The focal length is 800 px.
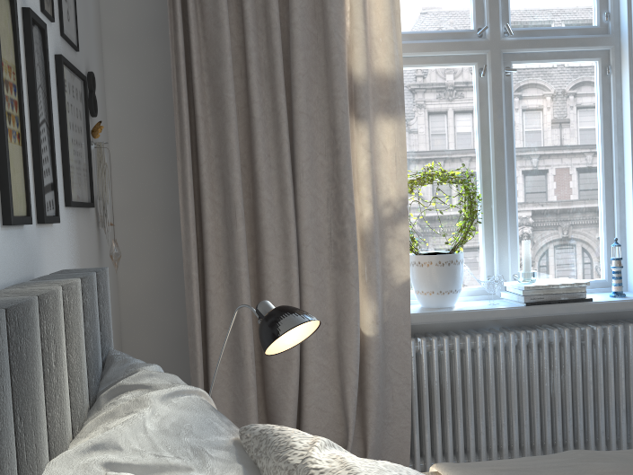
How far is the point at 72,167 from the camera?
2.27 m

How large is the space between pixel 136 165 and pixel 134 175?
0.13 feet

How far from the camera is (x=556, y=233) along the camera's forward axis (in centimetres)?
333

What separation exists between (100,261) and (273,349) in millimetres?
948

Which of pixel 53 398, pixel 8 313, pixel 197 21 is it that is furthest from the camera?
pixel 197 21

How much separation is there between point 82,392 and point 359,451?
1.64m

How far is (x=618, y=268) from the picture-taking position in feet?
10.2

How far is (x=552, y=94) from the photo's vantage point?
3311 millimetres

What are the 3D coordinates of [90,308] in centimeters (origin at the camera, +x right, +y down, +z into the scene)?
(-46, 14, 160)

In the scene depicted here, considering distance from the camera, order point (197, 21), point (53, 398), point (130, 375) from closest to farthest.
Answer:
point (53, 398)
point (130, 375)
point (197, 21)

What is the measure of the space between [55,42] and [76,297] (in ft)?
3.31

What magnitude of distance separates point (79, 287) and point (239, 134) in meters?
1.46

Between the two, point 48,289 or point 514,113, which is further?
point 514,113

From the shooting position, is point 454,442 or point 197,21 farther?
point 454,442

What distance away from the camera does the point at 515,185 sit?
129 inches

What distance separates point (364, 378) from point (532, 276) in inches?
31.3

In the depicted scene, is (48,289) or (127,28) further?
(127,28)

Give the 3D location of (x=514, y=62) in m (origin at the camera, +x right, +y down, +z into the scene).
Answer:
(0.81, -0.71, 3.27)

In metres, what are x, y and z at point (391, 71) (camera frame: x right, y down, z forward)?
(0.27, -0.60, 2.88)

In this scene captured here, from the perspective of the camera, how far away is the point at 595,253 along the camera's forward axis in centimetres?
335

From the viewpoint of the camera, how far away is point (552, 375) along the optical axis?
10.2 ft

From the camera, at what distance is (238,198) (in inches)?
109

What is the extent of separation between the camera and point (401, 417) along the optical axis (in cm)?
296
